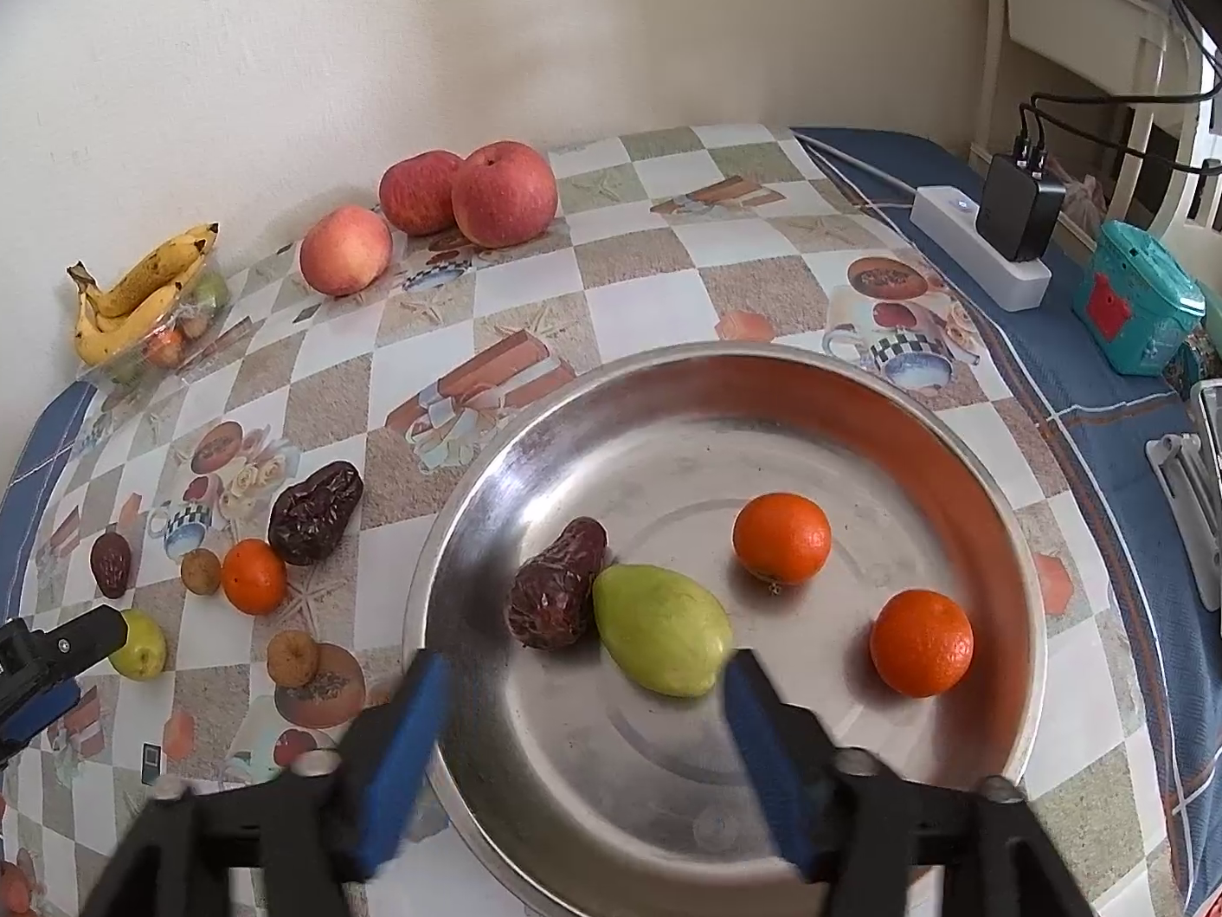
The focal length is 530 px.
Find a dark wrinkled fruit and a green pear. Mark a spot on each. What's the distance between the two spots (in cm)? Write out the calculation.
Dark wrinkled fruit: pixel (547, 601), depth ≈ 18.1 cm
Green pear: pixel (662, 629), depth ≈ 16.4 cm
Offset across the image ≈ 3.8 cm
Depth offset = 18.1 - 16.4 = 1.7 cm
Total distance = √(offset across the image² + depth offset²) = √(3.8² + 1.7²) = 4.2 cm
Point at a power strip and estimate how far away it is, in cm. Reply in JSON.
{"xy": [946, 214], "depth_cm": 26.0}
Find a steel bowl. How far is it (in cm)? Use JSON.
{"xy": [605, 800], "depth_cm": 17.2}
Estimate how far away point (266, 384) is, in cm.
31.9
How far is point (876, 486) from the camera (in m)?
0.20
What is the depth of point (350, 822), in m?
0.06
